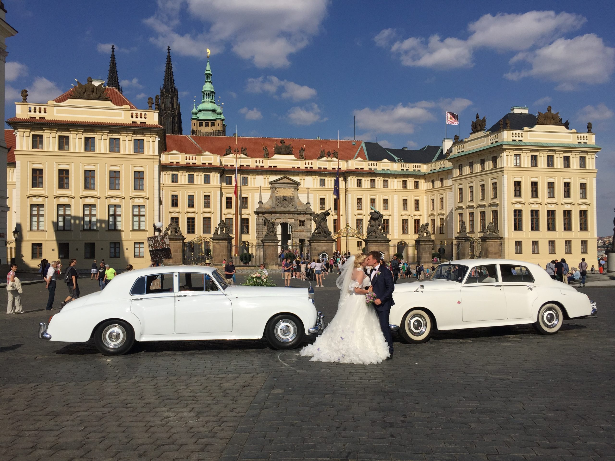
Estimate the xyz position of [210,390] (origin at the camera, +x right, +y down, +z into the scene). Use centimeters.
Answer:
(-133, 219, 707)

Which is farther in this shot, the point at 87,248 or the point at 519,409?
the point at 87,248

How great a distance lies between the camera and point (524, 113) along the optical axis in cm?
5862

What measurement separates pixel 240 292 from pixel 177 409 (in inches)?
146

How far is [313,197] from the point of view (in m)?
67.3

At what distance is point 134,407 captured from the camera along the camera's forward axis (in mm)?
6336

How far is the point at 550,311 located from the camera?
443 inches

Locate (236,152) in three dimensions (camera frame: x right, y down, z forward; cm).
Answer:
(-803, -887, 5834)

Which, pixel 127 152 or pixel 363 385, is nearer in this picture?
pixel 363 385

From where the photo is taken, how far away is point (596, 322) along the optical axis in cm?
1319

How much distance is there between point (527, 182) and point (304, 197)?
2700cm

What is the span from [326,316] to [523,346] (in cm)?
576

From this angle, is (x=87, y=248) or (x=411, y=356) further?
(x=87, y=248)

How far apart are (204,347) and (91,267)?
36.3 meters

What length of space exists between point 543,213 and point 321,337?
50.2 m

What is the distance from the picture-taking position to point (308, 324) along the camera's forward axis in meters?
9.77

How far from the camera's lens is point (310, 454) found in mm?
4801

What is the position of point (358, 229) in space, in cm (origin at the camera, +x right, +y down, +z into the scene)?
(644, -8, 6575)

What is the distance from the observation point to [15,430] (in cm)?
555

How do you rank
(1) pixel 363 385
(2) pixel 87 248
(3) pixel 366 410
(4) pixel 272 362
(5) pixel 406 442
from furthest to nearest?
(2) pixel 87 248 → (4) pixel 272 362 → (1) pixel 363 385 → (3) pixel 366 410 → (5) pixel 406 442

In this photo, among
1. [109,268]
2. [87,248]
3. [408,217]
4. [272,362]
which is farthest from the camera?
[408,217]

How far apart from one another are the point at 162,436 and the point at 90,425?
94 cm

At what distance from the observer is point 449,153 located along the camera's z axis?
68.1m
